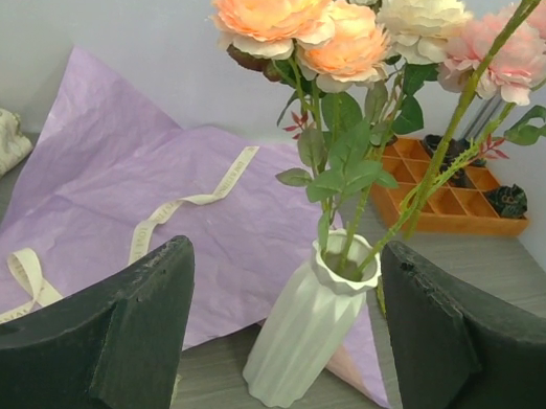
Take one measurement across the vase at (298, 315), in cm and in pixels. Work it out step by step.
Physical span ≈ 7.8 cm
Edge pixels: (275, 302), (341, 341)
Apparent span = √((341 - 275)² + (341 - 302)²) = 77 px
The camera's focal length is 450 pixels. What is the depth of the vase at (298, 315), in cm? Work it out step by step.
Distance from the camera = focal length · physical span / apparent span = 450 · 7.8 / 77 = 45.6 cm
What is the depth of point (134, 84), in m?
0.766
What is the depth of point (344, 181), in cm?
36.7
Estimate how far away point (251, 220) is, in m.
0.756
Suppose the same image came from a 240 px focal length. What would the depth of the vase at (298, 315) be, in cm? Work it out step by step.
Distance from the camera = focal length · physical span / apparent span = 240 · 7.8 / 77 = 24.3 cm
